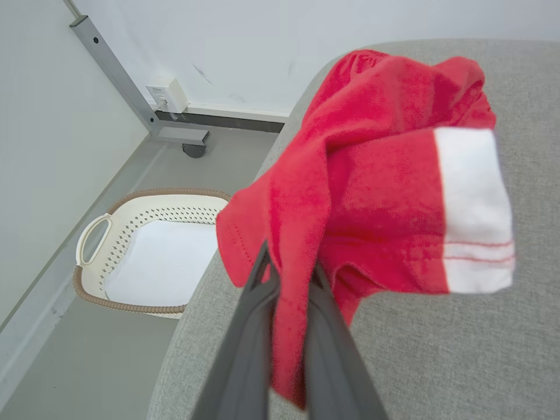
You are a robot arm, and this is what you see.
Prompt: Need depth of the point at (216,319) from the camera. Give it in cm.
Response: Around 18.9 cm

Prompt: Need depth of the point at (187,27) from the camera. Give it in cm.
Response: Around 64.1 cm

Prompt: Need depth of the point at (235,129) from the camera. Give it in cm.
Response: Around 84.4 cm

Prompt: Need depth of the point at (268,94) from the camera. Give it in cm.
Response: Around 70.6 cm

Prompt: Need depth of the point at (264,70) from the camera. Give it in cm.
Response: Around 65.2 cm

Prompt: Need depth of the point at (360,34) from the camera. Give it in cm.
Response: Around 49.8 cm

